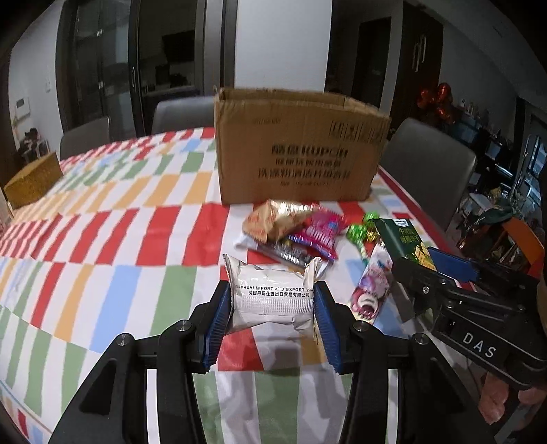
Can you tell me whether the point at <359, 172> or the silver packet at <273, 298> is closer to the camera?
Looking at the point at <359, 172> and the silver packet at <273, 298>, the camera sits closer to the silver packet at <273, 298>.
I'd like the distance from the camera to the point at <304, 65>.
Seen from the camera, the point at <304, 65> lies at a depth of 43.1 in.
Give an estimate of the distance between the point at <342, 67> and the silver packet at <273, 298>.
Going straight from the point at <342, 67> to the silver packet at <273, 298> covers 156.7 in.
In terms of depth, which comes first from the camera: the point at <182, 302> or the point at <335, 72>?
Between the point at <182, 302> and the point at <335, 72>, the one closer to the camera is the point at <182, 302>.
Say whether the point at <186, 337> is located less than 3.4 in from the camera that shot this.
yep
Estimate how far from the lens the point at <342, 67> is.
The z-distance from the camera to the point at <342, 67> is 109.6 in.
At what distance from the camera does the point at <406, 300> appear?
The image puts the point at <406, 300> at a depth of 7.5 in.
